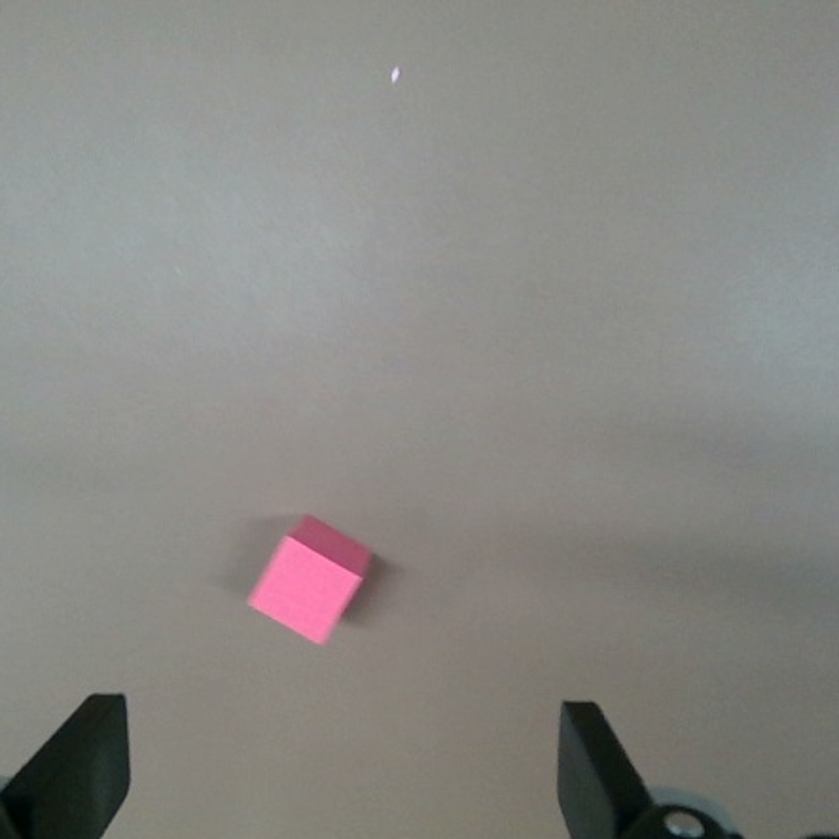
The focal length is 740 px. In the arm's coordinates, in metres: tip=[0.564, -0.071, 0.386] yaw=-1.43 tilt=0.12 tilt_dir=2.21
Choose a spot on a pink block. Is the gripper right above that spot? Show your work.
Pink block: at (315, 572)
Going straight down, the gripper lands at: (431, 469)
Error right in the picture ≈ -0.079 m
Error up in the picture ≈ -0.064 m
Picture right, in the arm's axes = (cos(yaw), sin(yaw)) = (cos(-1.43), sin(-1.43)) = (0.140, -0.990)
Picture up, in the arm's axes = (-sin(yaw), cos(yaw)) = (0.990, 0.140)
Move = error right · picture right + error up · picture up = -0.079 · (0.140, -0.990) + (-0.064) · (0.990, 0.140) = (-0.074, 0.069) m
New position = tip + move = (0.564, -0.071) + (-0.074, 0.069) = (0.490, -0.002) m
Distance to move = √((-0.074)² + 0.069²) = 0.101 m
Lined up (within 0.02 m)? 0.101 ≥ 0.02, so no
